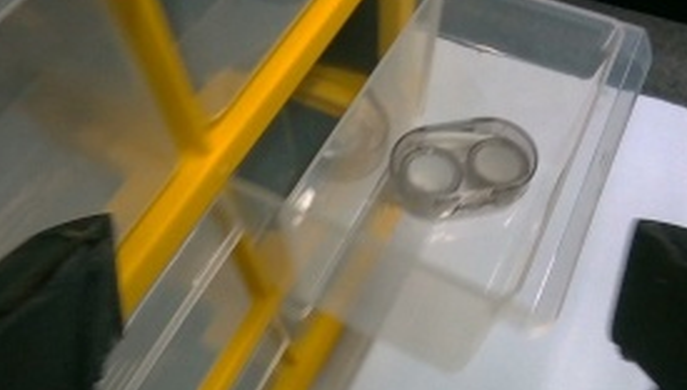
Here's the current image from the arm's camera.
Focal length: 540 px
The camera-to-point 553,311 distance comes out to 14.0 cm.
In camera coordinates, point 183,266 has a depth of 14.9 cm.
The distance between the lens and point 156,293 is 14.1 cm.
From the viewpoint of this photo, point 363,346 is 33.2 cm away.
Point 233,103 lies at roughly 15.8 cm from the camera.
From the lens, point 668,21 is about 134.4 cm away.
